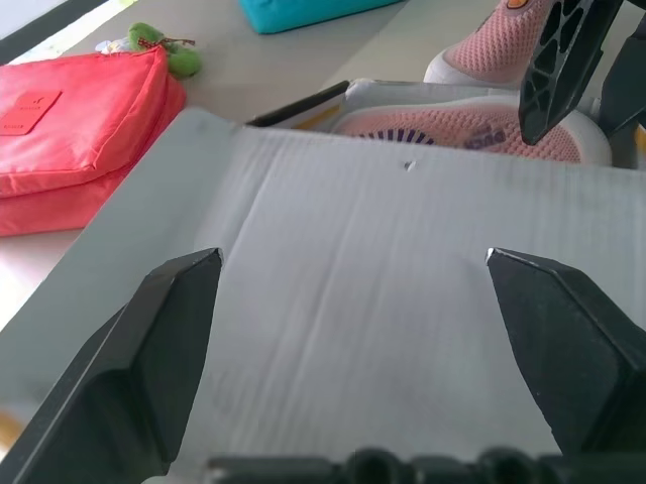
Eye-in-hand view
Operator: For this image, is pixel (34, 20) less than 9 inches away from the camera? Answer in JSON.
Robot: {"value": false}
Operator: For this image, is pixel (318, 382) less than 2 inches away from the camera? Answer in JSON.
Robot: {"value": false}
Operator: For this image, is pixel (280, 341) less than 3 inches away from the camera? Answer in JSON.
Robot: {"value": false}
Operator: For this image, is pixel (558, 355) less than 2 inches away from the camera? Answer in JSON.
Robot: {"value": false}
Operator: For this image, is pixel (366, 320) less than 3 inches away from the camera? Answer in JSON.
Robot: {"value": false}
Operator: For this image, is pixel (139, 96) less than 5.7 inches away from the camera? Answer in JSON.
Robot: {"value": false}
